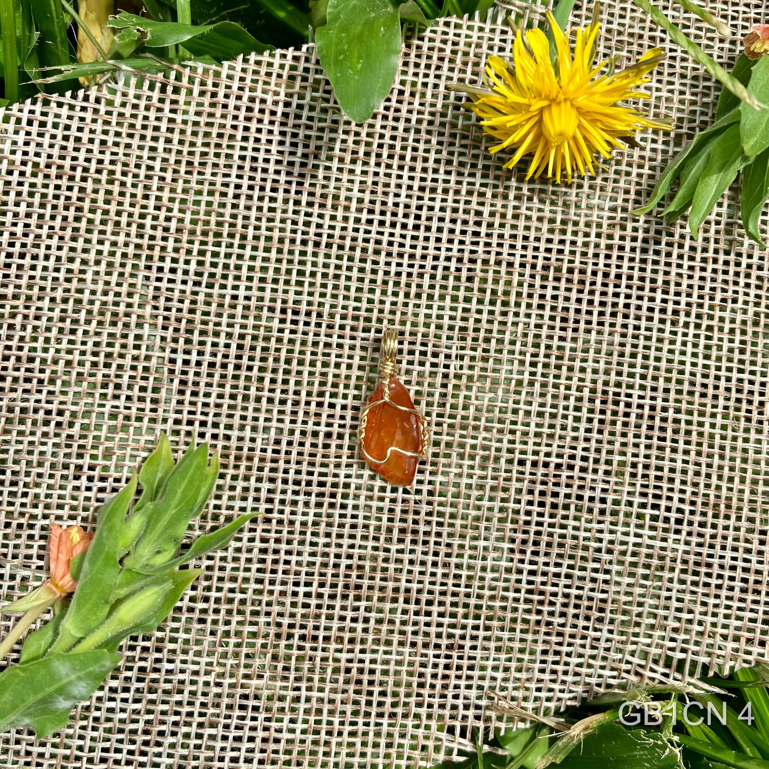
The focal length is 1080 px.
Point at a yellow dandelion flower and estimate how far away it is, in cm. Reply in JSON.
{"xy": [560, 101], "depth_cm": 23.0}
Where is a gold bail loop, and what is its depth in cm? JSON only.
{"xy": [388, 354], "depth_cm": 24.1}
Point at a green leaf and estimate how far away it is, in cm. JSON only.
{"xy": [97, 572], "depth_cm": 21.3}
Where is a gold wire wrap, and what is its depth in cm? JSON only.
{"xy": [385, 383], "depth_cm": 24.0}
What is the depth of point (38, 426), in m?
0.239
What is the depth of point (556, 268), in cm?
24.8
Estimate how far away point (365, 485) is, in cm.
24.3
